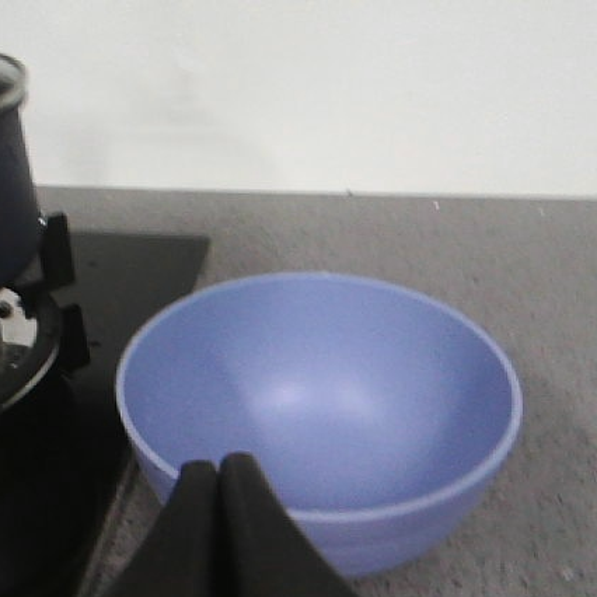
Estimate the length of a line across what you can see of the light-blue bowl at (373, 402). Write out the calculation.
Actual size ≈ 14.4 cm
Edge pixels: (138, 334), (490, 478)
Apparent size = √((490 - 138)² + (478 - 334)²) = 380 px
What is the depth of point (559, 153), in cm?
55.7
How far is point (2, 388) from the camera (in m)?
0.353
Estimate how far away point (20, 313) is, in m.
0.413
